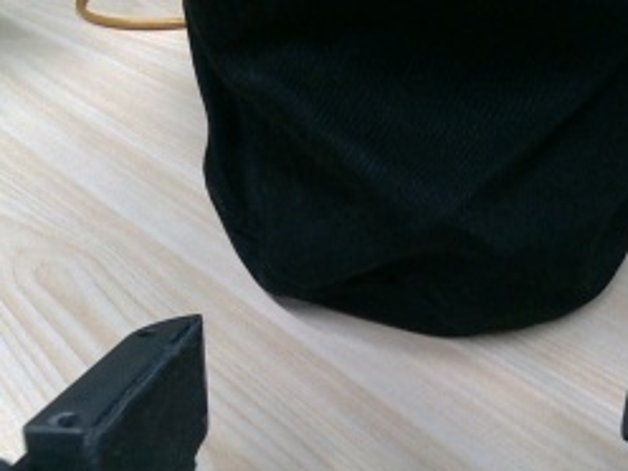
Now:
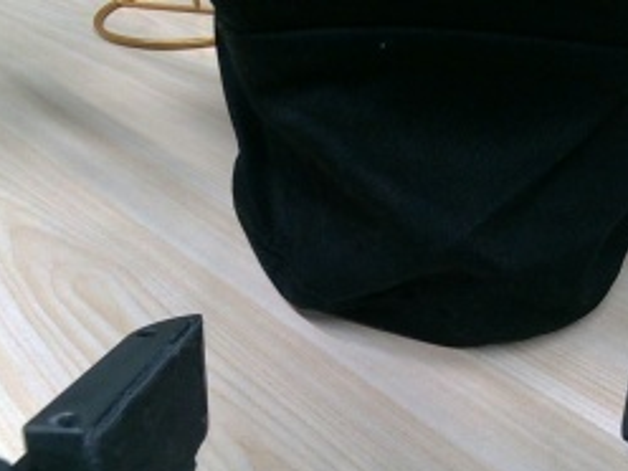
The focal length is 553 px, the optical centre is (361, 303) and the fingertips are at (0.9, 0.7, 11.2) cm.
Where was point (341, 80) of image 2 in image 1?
[308, 35]
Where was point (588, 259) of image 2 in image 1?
[591, 239]
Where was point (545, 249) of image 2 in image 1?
[543, 228]
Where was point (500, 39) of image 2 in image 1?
out of view
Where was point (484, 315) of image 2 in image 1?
[476, 301]
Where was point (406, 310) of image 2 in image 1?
[390, 296]
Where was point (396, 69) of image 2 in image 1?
[370, 21]
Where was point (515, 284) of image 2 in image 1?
[510, 268]
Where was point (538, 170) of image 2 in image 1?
[534, 138]
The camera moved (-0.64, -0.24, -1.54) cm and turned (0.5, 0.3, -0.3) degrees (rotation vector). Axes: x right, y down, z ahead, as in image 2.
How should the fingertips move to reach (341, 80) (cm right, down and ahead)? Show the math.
Same point in image 1: (308, 35)
Lens distortion: small
Without the rotation = (308, 35) rotated by (-0.5, -0.3, 0.3) degrees = (307, 41)
Parallax in y = 41 − 80 = -39 px
Pixels from centre = 41 − 303 = -262 px
Depth = (focal length × move down − pixels from centre × move ahead) ÷ parallax = (553 × (-0.24) − (-262) × (-1.54)) ÷ (-39) = (-132.72 − 403.48) ÷ (-39) = -536.2 ÷ (-39) = 13.7 cm
Right of the camera = (x − centre x) × depth ÷ focal length = (341 − 361) × 13.7 ÷ 553 = -0.5 cm
Down from the camera = (y − centre y) × depth ÷ focal length = (80 − 303) × 13.7 ÷ 553 = -5.5 cm
Offset = (right, down, depth) − fingertips = (-0.5, -5.5, 13.7) − (0.9, 0.7, 11.2) = (-1.4, -6.2, 2.5) cm
Between the fingers? no
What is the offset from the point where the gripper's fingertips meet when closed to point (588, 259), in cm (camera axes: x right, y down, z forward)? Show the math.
Same point in image 1: (591, 239)
Lens distortion: small
Without the rotation = (591, 239) rotated by (-0.5, -0.3, 0.3) degrees = (588, 245)
Parallax in y = 245 − 259 = -14 px
Pixels from centre = 245 − 303 = -58 px
Depth = (focal length × move down − pixels from centre × move ahead) ÷ parallax = (553 × (-0.24) − (-58) × (-1.54)) ÷ (-14) = (-132.72 − 89.32) ÷ (-14) = -222.04 ÷ (-14) = 15.9 cm
Right of the camera = (x − centre x) × depth ÷ focal length = (588 − 361) × 15.9 ÷ 553 = 6.5 cm
Down from the camera = (y − centre y) × depth ÷ focal length = (259 − 303) × 15.9 ÷ 553 = -1.3 cm
Offset = (right, down, depth) − fingertips = (6.5, -1.3, 15.9) − (0.9, 0.7, 11.2) = (5.6, -2.0, 4.7) cm
Between the fingers? no
